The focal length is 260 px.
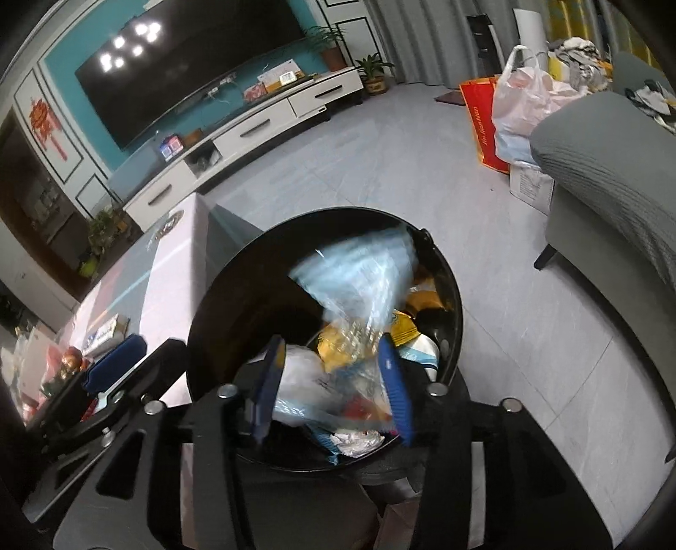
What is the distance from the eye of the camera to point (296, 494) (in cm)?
17.5

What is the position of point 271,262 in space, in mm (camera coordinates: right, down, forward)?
(-70, -16, 276)

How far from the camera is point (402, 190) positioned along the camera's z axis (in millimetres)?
995

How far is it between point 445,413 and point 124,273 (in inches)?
23.46

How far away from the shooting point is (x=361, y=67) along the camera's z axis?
191.7 cm

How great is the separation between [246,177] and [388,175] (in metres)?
1.113

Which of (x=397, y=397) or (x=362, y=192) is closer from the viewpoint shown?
(x=397, y=397)

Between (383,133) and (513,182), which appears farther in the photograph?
(383,133)

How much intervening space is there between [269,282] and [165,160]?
2060 mm

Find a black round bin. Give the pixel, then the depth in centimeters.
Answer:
(220, 275), 24.1 centimeters

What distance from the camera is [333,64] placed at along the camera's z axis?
180.4 centimetres

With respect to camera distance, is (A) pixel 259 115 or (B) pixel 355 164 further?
(A) pixel 259 115

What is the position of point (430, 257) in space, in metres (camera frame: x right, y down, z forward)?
(0.071, -0.014, 0.185)

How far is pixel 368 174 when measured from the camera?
45.75 inches

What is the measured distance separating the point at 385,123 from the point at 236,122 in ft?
3.559

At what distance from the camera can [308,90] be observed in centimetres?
169.3

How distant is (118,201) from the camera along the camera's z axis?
5.124 feet

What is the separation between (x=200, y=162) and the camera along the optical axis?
5.551 ft

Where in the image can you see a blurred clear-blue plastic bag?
[359, 275]
